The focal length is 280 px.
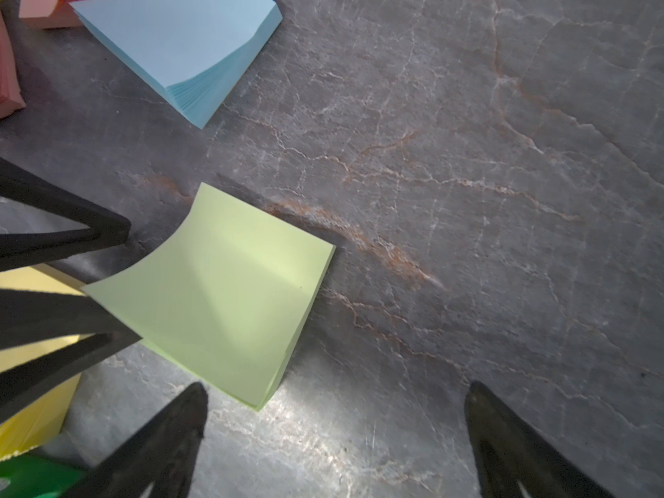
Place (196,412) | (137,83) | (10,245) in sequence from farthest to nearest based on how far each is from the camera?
(137,83), (10,245), (196,412)

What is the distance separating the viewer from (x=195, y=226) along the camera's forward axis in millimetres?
142

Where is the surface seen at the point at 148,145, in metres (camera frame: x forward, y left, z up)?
(0.163, 0.108, 0.057)

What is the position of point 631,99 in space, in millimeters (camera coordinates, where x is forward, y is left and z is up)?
(131, -143, 67)

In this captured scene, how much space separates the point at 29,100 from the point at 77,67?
3.8 cm

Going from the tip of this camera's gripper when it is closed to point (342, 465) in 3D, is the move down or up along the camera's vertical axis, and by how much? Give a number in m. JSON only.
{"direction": "down", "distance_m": 0.047}

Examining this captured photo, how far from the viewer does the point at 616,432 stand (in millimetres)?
122

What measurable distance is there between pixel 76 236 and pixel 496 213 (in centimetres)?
20.5

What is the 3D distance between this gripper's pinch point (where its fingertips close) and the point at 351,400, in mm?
46

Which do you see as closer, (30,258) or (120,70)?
(30,258)

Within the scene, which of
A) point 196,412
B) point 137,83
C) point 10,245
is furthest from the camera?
point 137,83

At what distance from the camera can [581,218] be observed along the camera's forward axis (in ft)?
0.426

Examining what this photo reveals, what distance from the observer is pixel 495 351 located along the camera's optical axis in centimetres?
13.0

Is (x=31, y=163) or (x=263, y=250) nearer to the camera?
(x=263, y=250)

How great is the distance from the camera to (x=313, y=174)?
0.487ft

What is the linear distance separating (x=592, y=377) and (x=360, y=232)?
12.0cm

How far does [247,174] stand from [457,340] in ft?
0.439

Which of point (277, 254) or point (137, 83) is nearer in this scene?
point (277, 254)

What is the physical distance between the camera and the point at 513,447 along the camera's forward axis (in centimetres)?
7.2

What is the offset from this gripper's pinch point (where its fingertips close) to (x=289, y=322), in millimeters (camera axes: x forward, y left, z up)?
(30, 20, 18)

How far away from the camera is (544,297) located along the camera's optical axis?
0.424 feet

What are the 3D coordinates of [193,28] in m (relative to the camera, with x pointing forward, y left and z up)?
(0.147, 0.074, 0.110)

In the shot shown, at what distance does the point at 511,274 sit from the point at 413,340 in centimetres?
5.4

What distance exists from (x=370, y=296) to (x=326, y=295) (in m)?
0.022

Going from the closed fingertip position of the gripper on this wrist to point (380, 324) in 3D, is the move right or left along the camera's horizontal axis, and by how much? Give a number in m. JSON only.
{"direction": "right", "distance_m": 0.023}

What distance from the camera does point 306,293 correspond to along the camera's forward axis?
130mm

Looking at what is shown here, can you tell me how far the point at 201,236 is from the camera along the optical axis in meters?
0.140
